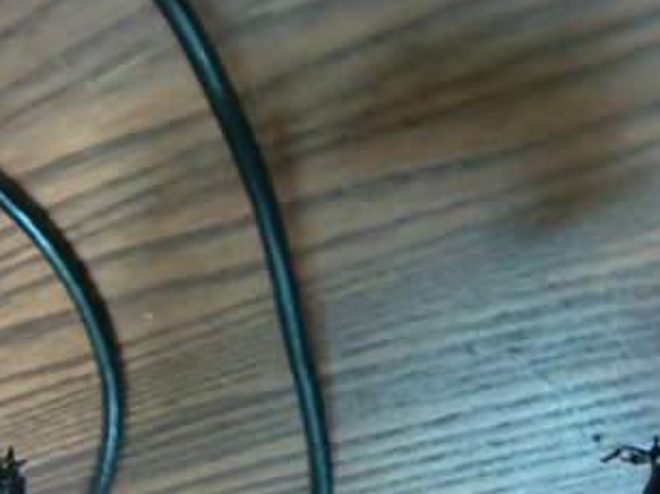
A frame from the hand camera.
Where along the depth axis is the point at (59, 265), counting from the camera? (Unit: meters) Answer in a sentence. Its depth is about 0.148 m.
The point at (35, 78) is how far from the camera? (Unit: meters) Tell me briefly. Somewhere near 0.137 m.
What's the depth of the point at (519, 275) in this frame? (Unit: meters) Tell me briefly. 0.136 m.
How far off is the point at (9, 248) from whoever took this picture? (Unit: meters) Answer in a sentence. It's 0.150 m away.
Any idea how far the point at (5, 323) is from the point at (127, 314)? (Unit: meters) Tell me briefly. ~0.030 m
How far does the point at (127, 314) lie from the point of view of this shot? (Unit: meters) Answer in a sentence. The depth is 0.151 m.
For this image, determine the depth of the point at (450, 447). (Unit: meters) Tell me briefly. Depth: 0.151 m.
